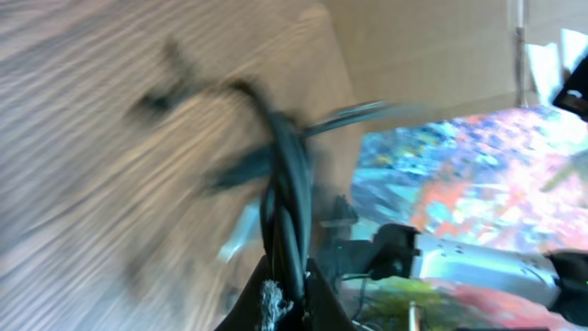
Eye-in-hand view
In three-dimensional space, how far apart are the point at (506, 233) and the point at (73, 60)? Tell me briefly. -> The straight-line distance between the point at (506, 233) and the point at (73, 60) is 1.374 meters.
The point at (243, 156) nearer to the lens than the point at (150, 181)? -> No.
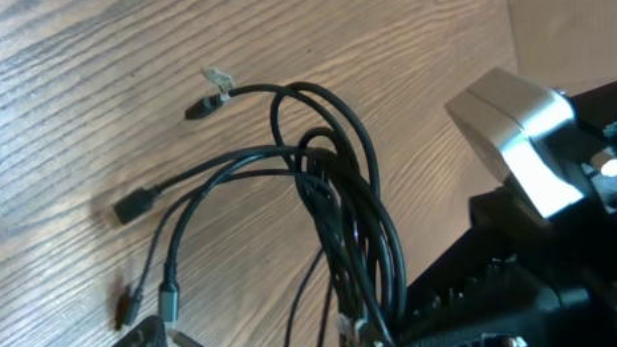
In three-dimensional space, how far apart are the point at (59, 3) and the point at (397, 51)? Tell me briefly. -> The straight-line distance between the point at (59, 3) and the point at (397, 51) is 0.391 meters.
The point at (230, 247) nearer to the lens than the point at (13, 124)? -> No.
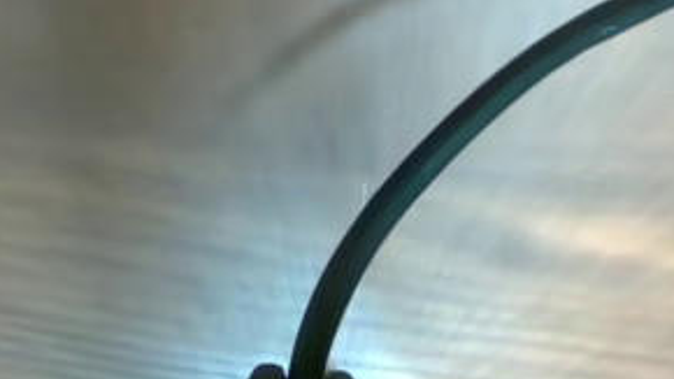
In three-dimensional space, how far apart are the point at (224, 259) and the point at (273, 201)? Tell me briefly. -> The straight-line distance between the point at (224, 259) and the point at (273, 201) is 0.017 meters.
